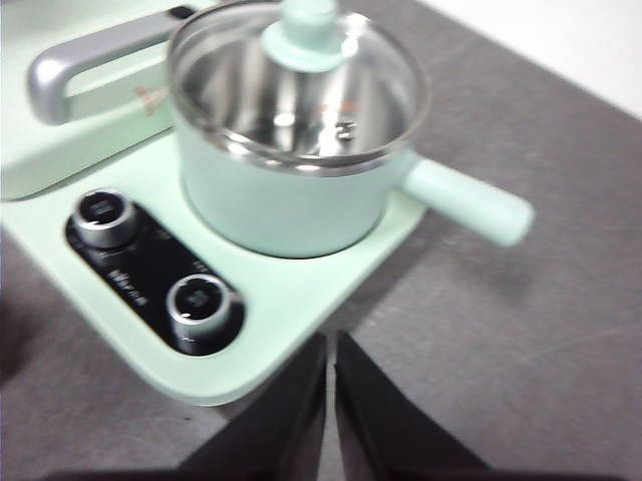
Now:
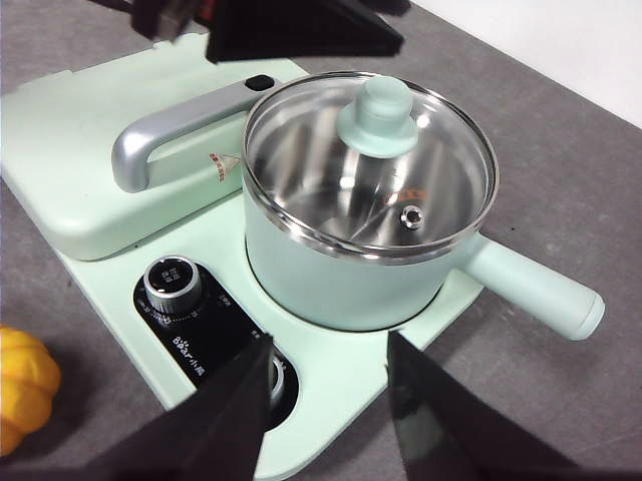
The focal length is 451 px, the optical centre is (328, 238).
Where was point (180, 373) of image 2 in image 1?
[121, 305]
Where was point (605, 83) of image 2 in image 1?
[529, 33]
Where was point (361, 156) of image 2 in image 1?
[293, 78]
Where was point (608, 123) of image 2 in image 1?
[533, 71]
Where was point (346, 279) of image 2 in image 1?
[286, 194]
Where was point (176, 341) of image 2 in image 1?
[114, 273]
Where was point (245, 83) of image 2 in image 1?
[170, 11]
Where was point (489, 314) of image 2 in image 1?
[429, 245]
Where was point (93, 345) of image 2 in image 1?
[23, 295]
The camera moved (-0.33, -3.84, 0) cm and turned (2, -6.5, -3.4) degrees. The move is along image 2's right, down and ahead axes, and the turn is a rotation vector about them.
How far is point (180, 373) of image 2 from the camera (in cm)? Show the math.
Same point in image 1: (121, 305)
Lens distortion: small
Without the rotation = (121, 305) rotated by (-2, 6.5, 3.4) degrees = (175, 307)
Parallax in y = 307 − 373 = -66 px
Pixels from centre = 307 − 238 = 69 px
Depth = (focal length × move down − pixels from centre × move ahead) ÷ parallax = (451 × (-3.84) − 69 × 0) ÷ (-66) = (-1731.84 − 0) ÷ (-66) = -1731.84 ÷ (-66) = 26.2 cm
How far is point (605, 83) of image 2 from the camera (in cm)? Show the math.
Same point in image 1: (529, 33)
Lens distortion: small
Without the rotation = (529, 33) rotated by (-2, 6.5, 3.4) degrees = (602, 54)
Parallax in y = 54 − 83 = -29 px
Pixels from centre = 54 − 238 = -184 px
Depth = (focal length × move down − pixels from centre × move ahead) ÷ parallax = (451 × (-3.84) − (-184) × 0) ÷ (-29) = (-1731.84 − 0) ÷ (-29) = -1731.84 ÷ (-29) = 59.7 cm
